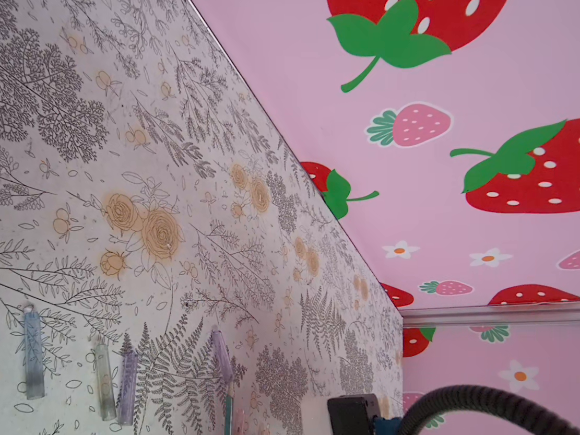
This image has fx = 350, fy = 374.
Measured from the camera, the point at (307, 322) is 48 cm away.
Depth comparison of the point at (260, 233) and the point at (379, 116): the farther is the point at (379, 116).
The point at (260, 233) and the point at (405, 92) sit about 25 cm from each other.
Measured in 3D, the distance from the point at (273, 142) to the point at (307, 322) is 23 cm.
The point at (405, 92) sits 50 cm from the camera.
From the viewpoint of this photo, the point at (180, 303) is 29 cm away.
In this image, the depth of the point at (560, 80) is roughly 49 cm.
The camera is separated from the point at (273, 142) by 49 cm.
